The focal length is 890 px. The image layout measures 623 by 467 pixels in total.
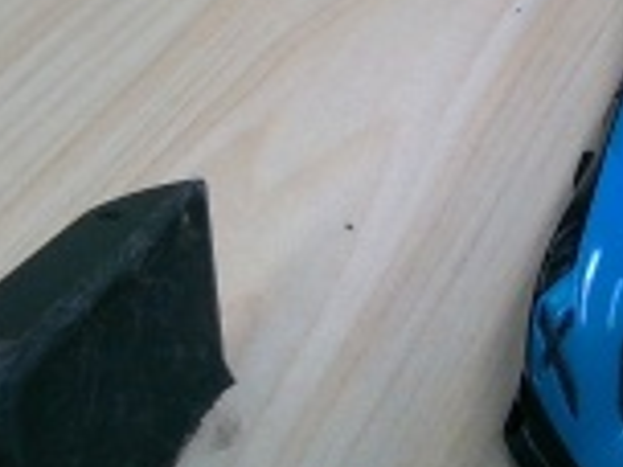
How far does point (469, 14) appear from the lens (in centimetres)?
17.9

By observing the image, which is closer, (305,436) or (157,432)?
(157,432)

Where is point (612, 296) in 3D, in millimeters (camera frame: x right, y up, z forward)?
(41, -9, 118)

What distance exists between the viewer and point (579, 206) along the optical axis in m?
0.127

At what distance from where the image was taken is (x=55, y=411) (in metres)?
0.073

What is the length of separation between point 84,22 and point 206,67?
0.033m

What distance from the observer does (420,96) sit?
6.71 inches

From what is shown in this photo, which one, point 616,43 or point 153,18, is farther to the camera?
point 153,18

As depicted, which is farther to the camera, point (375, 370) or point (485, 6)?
point (485, 6)

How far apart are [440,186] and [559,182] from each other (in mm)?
21

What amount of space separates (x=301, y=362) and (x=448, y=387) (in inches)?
0.95

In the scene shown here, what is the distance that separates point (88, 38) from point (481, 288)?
105mm

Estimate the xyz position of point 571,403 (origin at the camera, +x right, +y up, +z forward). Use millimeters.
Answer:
(35, -23, 117)

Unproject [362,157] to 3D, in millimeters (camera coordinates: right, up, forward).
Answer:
(10, 14, 166)

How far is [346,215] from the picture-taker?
16.0cm

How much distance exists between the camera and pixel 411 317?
0.479 feet

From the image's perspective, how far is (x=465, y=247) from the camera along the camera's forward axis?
0.151 meters

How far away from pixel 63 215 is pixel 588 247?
98mm

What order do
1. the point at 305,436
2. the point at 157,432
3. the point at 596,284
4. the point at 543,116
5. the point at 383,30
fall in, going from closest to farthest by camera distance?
the point at 157,432
the point at 596,284
the point at 305,436
the point at 543,116
the point at 383,30

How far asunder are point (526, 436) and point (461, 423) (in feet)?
0.041

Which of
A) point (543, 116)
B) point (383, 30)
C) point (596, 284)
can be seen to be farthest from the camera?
point (383, 30)

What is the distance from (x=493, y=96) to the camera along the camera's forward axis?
166 mm

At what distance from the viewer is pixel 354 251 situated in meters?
0.155
